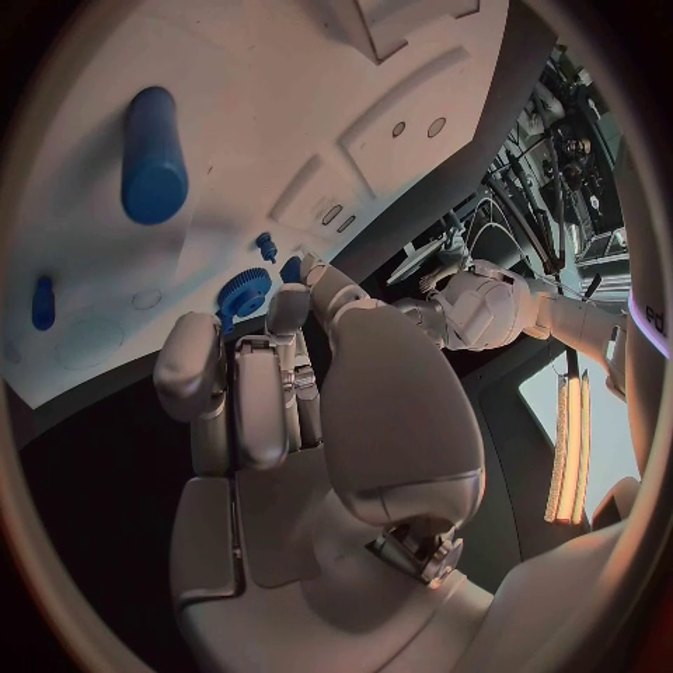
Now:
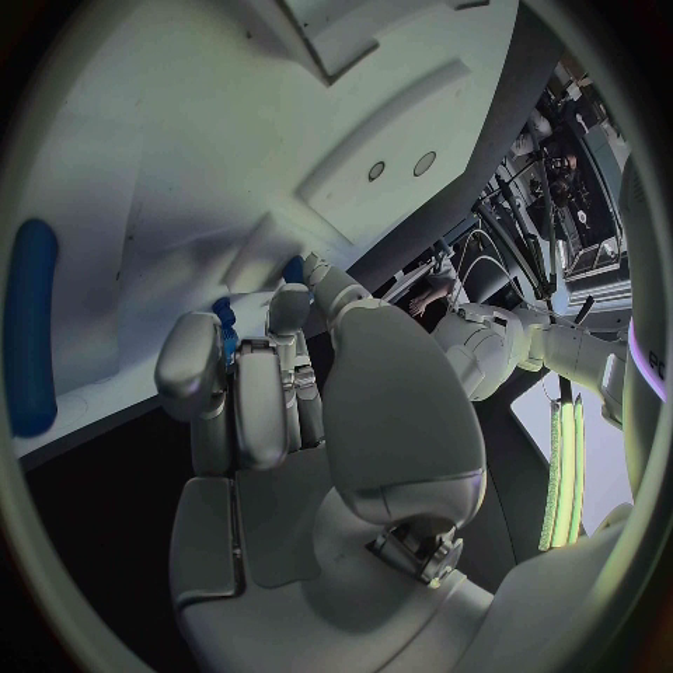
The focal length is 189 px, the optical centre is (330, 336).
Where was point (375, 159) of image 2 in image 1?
[398, 119]
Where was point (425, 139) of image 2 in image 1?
[436, 107]
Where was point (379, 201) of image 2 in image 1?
[399, 157]
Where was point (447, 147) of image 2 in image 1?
[455, 116]
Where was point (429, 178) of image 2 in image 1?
[441, 142]
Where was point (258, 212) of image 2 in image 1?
[309, 153]
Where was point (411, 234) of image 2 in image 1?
[424, 199]
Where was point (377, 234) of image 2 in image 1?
[396, 192]
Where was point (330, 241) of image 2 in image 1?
[357, 192]
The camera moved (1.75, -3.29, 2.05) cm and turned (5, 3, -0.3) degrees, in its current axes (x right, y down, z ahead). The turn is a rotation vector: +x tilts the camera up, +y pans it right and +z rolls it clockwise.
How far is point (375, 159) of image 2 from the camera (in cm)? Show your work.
In image 1: (398, 119)
Lens distortion: too large to triangulate
Depth ≈ 8.4 cm
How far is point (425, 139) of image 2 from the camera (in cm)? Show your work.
In image 1: (436, 107)
Lens distortion: too large to triangulate
Depth ≈ 8.4 cm
